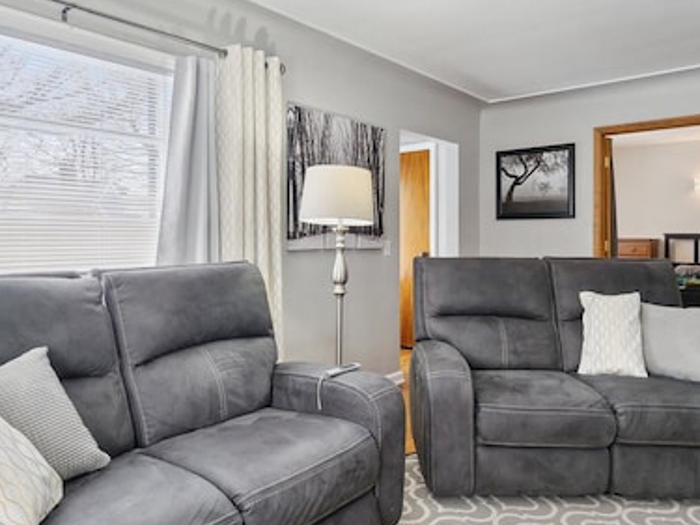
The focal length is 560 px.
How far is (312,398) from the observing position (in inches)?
84.7

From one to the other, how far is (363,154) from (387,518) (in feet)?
8.12

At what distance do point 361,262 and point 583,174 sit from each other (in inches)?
87.4

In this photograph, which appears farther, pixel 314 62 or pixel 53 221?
pixel 314 62

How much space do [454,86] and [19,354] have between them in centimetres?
390

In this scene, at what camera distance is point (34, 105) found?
2.30 meters

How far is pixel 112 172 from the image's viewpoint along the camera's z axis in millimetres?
2594

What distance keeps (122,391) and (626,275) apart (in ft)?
8.35

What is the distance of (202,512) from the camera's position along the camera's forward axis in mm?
1410

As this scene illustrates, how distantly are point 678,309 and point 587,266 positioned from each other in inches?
19.0

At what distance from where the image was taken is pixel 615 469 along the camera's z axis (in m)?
2.40

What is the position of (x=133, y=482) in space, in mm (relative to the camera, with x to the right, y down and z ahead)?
(-574, 583, 1501)

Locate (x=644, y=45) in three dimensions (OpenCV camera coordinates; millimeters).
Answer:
(1915, -1408, 3628)

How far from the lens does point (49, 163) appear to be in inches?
93.1

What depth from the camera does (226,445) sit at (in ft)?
5.82

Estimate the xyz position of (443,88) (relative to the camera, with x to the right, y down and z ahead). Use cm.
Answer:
(79, -147, 472)

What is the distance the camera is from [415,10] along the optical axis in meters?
3.11

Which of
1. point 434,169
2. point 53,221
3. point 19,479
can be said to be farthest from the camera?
point 434,169

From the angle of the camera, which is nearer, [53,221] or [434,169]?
[53,221]

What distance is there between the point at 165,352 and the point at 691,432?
214 centimetres

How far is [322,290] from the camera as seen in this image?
362 cm

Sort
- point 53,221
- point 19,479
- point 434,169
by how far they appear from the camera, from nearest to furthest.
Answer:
point 19,479 → point 53,221 → point 434,169

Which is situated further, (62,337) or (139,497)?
(62,337)
